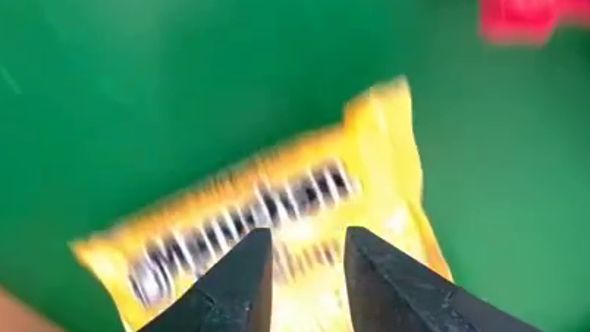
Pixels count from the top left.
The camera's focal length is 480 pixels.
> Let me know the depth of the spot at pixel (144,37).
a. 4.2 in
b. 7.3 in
b. 7.3 in
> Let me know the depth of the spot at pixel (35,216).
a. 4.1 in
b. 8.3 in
b. 8.3 in
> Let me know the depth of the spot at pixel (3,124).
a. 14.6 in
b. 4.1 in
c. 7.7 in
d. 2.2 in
c. 7.7 in
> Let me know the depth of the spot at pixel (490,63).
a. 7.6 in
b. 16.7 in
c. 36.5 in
a. 7.6 in
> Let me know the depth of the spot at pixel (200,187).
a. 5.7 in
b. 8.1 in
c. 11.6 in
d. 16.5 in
b. 8.1 in
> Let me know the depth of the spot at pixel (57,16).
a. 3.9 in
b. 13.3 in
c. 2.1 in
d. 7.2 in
d. 7.2 in
